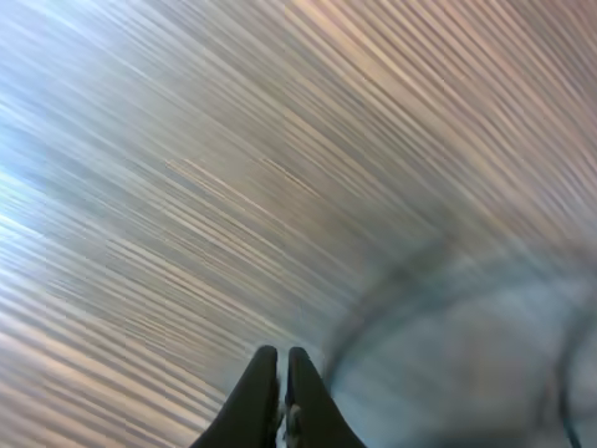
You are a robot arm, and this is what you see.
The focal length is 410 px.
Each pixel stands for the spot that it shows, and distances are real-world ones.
Q: Determine the distance from point <134, 283> to point <316, 268>. Tell me briefly.
A: Approximately 2.6in.
Q: Determine the distance from point <508, 245> to point <537, 248>. Tell me briefly.
A: Approximately 0.5in.
Q: Determine the distance from point <164, 123> to point <437, 396>. Tell me briefly.
A: Approximately 6.3in.
Q: Looking at this photo, what's the depth of point <437, 396>? Tell me briefly.
A: It's about 7.1in away.
Q: the depth at point <263, 356>? Tell me briefly.
A: Somewhere near 3.4in.
Q: What distance is point <508, 245> from the camera at? Tell me briefly.
A: It's about 6.3in away.
Q: From this vantage point, how far off is point <134, 283>? Tell me briefly.
A: The depth is 5.6in.
